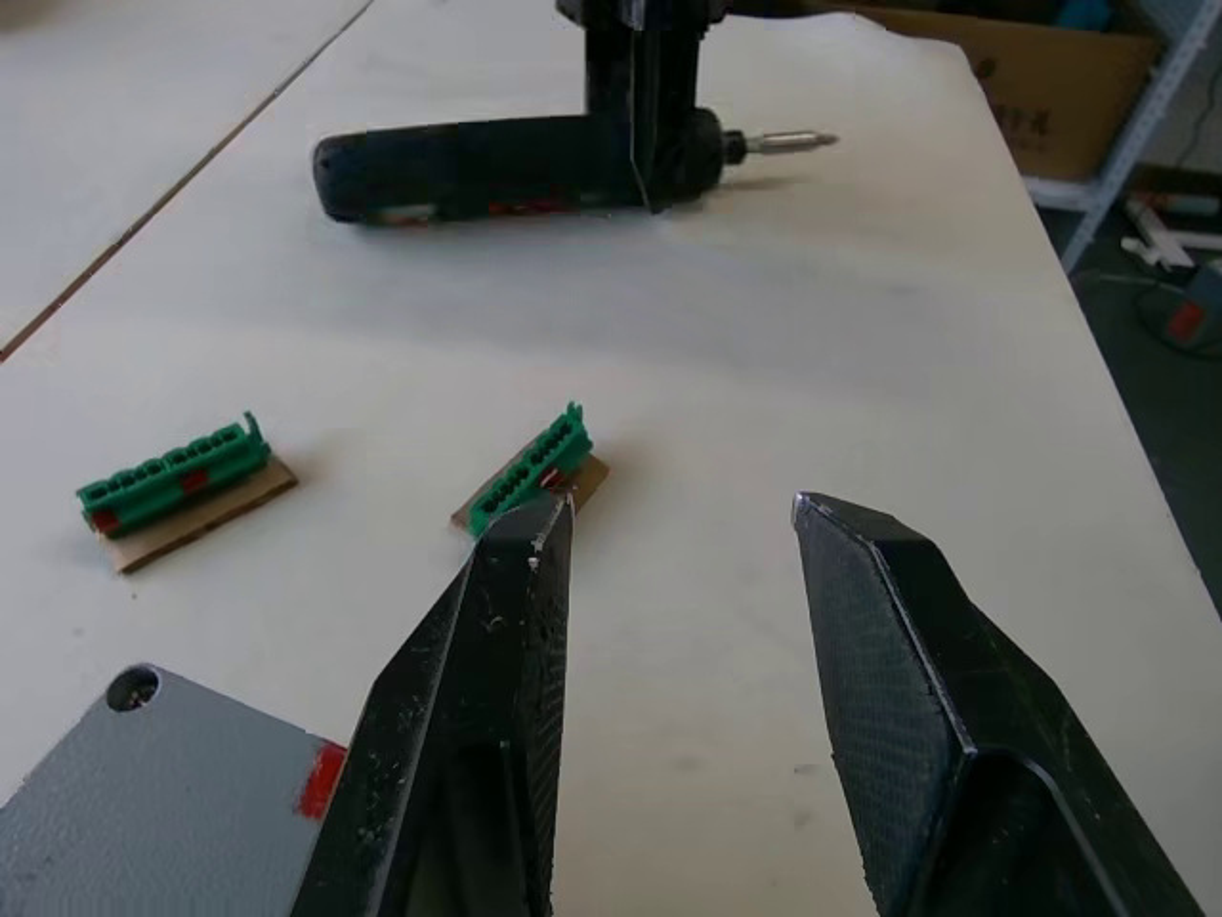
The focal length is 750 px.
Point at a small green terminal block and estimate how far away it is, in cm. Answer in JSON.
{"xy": [134, 497], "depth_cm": 19.1}
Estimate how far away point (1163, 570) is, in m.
0.217
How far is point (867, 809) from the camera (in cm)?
7.4
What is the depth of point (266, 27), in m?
0.410
